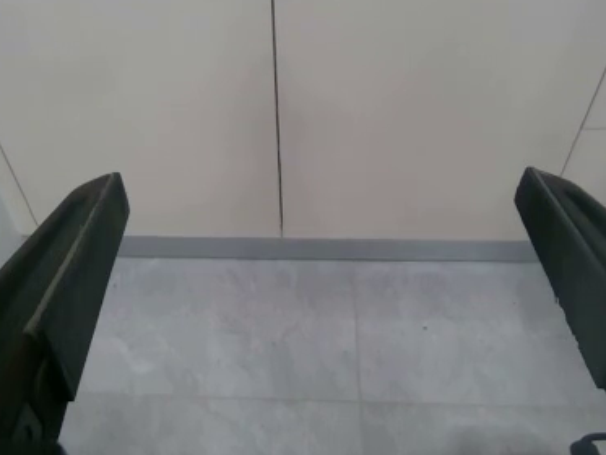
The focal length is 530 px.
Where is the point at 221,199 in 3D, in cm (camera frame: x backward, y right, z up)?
(-84.3, -13.1, 4.7)

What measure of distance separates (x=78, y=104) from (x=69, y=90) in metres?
0.024

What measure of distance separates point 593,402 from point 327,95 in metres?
0.628

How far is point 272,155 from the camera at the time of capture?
0.780m

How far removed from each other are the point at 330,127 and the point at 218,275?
392 mm

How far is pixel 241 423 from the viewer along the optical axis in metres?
0.812

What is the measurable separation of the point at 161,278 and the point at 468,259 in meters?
0.579

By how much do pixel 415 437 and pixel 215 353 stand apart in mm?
341

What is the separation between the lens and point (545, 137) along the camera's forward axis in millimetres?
762

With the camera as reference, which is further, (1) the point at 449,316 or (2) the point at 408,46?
(1) the point at 449,316

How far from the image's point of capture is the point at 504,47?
659 mm

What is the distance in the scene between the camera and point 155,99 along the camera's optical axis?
706 millimetres

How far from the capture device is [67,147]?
760mm

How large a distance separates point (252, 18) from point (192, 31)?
76 mm

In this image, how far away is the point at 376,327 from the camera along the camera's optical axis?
92.5 centimetres

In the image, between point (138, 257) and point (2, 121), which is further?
point (138, 257)

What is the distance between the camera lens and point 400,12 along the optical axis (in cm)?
62.3

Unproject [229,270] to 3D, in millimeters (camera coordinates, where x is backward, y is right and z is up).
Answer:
(-999, -139, -79)

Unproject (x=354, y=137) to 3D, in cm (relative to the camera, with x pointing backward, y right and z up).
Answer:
(-75.9, 7.3, 13.0)

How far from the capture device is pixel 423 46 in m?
0.655
